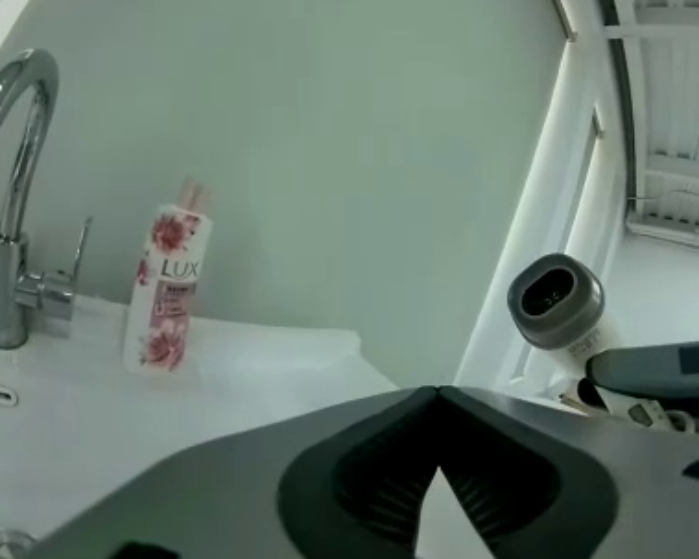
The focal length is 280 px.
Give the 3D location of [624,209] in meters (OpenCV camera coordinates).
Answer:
(2.736, -0.694, 1.884)

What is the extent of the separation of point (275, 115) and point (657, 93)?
7.750 feet

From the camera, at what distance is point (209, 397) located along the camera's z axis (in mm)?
324

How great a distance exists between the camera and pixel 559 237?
0.960 m

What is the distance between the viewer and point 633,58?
731 millimetres

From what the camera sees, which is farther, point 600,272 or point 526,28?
point 600,272

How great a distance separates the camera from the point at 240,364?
407 mm

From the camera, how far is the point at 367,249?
2.175 ft

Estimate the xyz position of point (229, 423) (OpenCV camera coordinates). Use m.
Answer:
(-0.142, 0.162, 0.310)

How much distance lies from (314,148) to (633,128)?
2.332 meters

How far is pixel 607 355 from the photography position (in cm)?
12.9

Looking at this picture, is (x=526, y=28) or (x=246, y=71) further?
(x=526, y=28)

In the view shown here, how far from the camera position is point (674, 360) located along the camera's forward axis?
3.55 inches

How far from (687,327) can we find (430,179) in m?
3.348

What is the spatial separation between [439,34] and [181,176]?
691 mm

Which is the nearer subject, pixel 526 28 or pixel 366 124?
pixel 366 124

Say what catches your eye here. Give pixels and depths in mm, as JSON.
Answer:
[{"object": "hair dryer", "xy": [557, 303], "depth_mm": 139}]

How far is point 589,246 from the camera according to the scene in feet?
4.548
